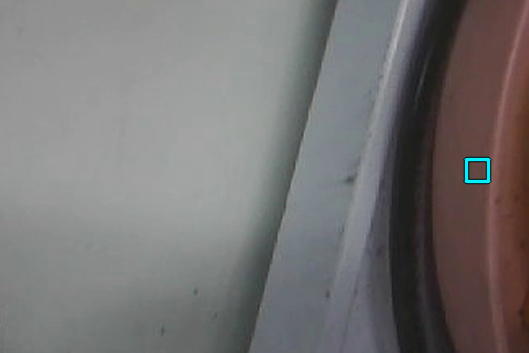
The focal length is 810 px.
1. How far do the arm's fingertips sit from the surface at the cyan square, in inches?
3.1
